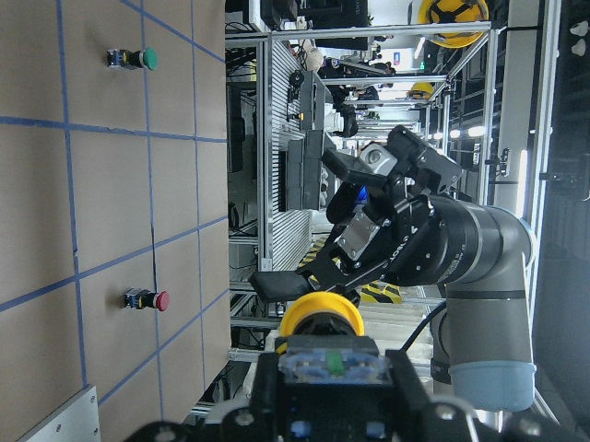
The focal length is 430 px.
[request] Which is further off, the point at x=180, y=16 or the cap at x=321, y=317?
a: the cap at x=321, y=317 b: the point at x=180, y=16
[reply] b: the point at x=180, y=16
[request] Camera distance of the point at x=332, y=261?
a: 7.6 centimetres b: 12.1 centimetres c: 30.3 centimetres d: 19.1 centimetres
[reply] c: 30.3 centimetres
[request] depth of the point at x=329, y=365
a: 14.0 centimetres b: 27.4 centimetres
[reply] a: 14.0 centimetres
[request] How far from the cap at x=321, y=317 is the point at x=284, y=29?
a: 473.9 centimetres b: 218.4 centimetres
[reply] b: 218.4 centimetres
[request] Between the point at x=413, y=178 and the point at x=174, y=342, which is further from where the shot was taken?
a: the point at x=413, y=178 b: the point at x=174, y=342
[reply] b: the point at x=174, y=342
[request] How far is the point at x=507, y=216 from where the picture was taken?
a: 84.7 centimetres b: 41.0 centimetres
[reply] b: 41.0 centimetres
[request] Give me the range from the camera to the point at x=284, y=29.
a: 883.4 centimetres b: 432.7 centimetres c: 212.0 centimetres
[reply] c: 212.0 centimetres
